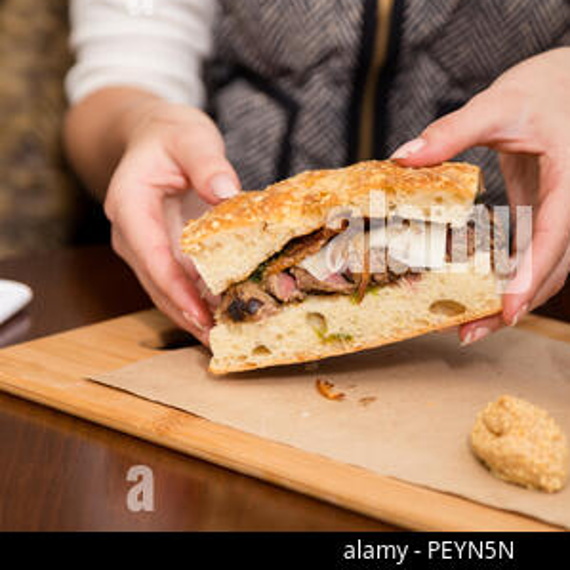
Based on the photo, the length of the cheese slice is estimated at 6.8 centimetres.
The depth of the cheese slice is 66.9 centimetres.
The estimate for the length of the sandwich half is 13.4 centimetres.
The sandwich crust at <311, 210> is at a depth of 65.8 centimetres.
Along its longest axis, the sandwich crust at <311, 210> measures 13.7 centimetres.
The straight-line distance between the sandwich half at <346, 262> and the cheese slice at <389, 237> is 2.3 centimetres.
